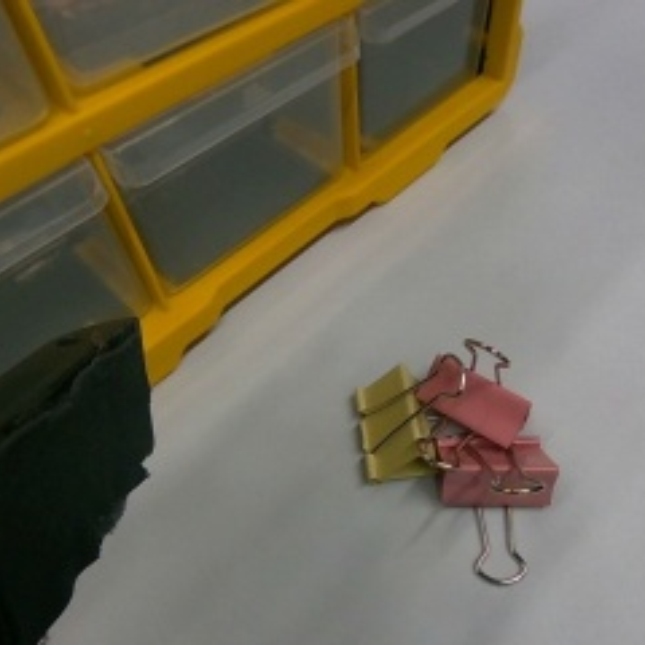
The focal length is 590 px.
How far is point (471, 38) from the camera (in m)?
0.328
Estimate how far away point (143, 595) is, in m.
0.204
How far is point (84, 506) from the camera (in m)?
0.074
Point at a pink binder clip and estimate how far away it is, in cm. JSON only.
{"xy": [490, 409], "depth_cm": 22.3}
